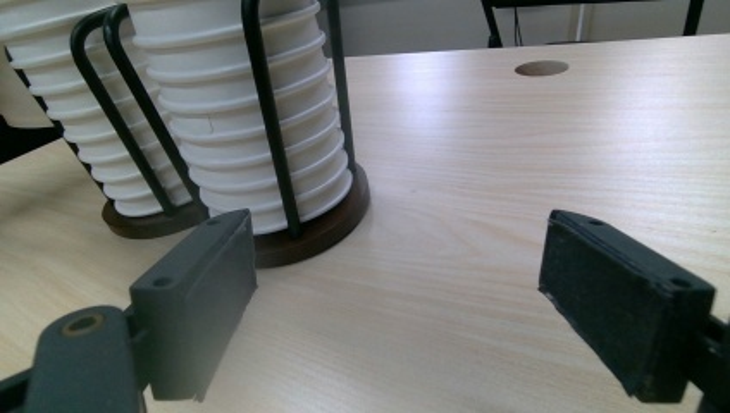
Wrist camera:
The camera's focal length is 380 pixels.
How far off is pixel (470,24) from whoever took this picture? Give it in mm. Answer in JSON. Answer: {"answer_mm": 1407}
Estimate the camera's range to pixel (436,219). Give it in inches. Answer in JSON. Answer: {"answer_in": 8.2}
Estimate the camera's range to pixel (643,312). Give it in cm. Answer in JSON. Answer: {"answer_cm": 6.6}
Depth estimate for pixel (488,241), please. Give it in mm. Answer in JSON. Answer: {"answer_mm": 187}
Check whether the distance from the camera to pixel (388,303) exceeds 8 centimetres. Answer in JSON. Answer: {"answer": true}
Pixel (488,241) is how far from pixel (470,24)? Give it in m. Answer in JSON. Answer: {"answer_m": 1.448}
